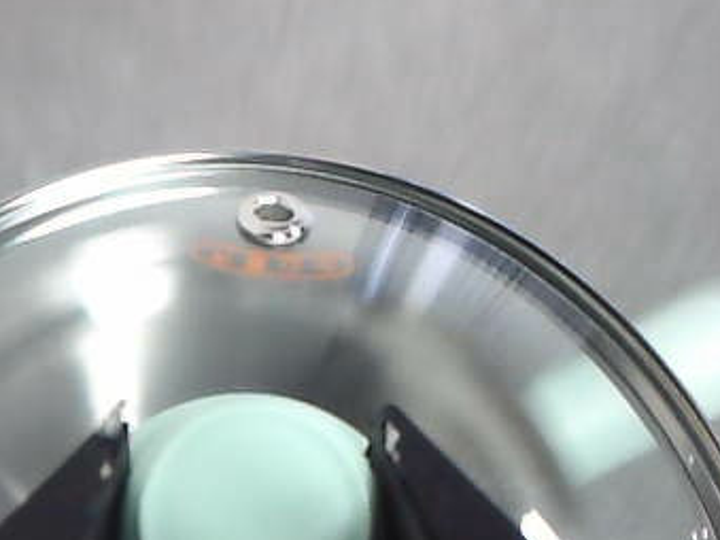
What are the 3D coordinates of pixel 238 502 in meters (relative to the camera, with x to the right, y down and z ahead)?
(-0.013, 0.025, 0.105)

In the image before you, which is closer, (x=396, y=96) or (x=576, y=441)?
(x=576, y=441)

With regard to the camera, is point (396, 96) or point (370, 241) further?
point (396, 96)

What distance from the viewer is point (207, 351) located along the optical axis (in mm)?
163

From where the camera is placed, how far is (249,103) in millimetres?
442

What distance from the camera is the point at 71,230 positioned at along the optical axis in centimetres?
16.9

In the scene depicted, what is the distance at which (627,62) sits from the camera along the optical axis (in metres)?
0.488

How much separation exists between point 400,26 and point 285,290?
0.338m

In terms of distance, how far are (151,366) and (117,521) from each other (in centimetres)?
5.6

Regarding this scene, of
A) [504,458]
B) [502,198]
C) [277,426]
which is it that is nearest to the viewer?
[277,426]

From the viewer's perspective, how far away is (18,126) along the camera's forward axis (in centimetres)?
41.4

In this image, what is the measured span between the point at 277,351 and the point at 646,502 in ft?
0.208

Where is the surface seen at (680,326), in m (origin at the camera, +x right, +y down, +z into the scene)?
(0.128, 0.022, 0.410)

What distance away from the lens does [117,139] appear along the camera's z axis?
0.419 metres

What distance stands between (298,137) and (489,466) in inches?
11.67

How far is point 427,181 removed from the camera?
0.432 metres

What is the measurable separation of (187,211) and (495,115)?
30.6 cm

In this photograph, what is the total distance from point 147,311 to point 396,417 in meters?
0.062

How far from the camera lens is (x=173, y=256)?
16.9 cm

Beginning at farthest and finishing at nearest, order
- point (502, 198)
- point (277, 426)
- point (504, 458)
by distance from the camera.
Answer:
point (502, 198)
point (504, 458)
point (277, 426)

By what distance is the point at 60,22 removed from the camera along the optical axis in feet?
1.479

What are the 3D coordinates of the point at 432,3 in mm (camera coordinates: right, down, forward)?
(37, -137, 495)

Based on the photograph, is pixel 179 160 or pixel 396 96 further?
pixel 396 96
